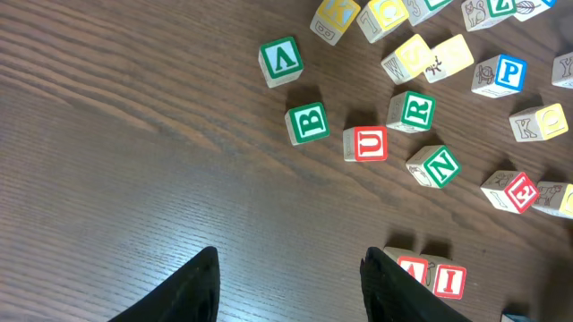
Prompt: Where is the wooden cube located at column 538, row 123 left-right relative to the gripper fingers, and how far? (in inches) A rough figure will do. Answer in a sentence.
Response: Taken left-right from the claw, the wooden cube located at column 538, row 123 is located 10 in to the right.

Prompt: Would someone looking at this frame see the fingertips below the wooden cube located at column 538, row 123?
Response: Yes.

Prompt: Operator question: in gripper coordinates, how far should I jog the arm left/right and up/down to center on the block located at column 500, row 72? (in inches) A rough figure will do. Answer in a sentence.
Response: In gripper coordinates, pointing the fingers straight at the block located at column 500, row 72 calls for a shift of 8 in to the right and 1 in up.

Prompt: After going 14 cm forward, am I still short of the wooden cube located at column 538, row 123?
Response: Yes.

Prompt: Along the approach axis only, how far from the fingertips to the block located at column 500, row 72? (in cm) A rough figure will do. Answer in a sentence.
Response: The along-axis distance from the fingertips to the block located at column 500, row 72 works out to 21 cm.

